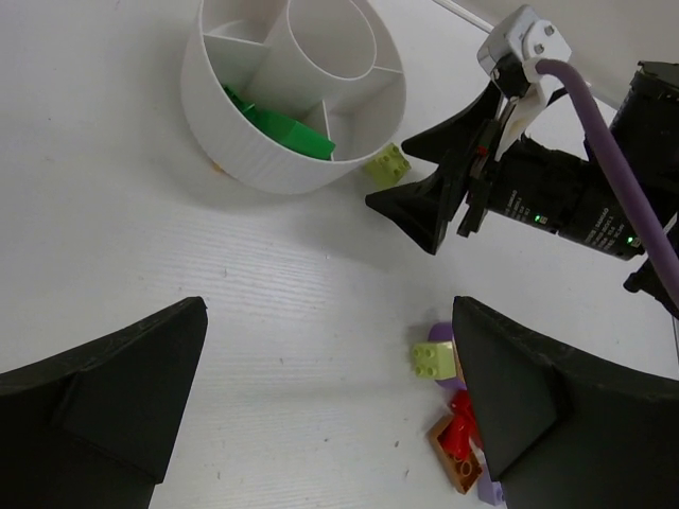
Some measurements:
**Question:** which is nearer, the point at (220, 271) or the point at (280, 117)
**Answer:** the point at (280, 117)

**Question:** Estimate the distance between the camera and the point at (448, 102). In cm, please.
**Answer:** 47.4 cm

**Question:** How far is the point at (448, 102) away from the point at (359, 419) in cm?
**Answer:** 35.5 cm

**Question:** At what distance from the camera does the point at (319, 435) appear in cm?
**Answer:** 32.8 cm

